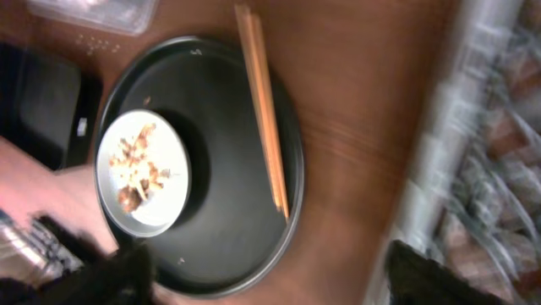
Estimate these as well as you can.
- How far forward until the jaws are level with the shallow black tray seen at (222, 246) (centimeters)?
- 22 cm from the fingertips.
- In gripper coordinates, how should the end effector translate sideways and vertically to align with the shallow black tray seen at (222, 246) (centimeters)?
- Go 6 cm left and 20 cm down.
